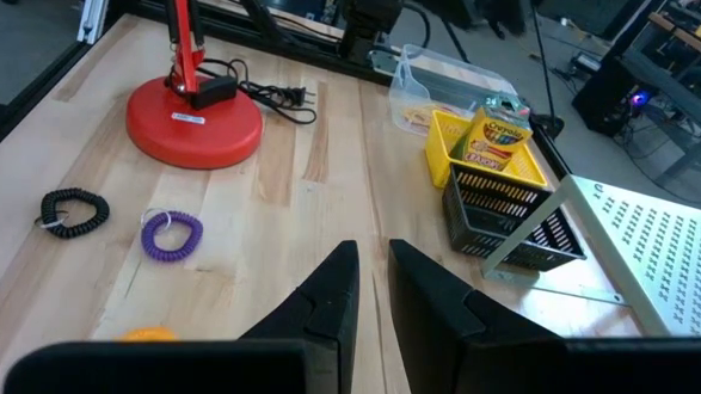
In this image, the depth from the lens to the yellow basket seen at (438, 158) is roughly 51.1 cm.
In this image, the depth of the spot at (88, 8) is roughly 49.2 cm.
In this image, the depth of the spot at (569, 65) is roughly 398.5 cm.
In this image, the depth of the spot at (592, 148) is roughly 285.1 cm.
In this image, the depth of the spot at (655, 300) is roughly 25.8 cm.
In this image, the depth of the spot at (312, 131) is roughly 52.0 cm.
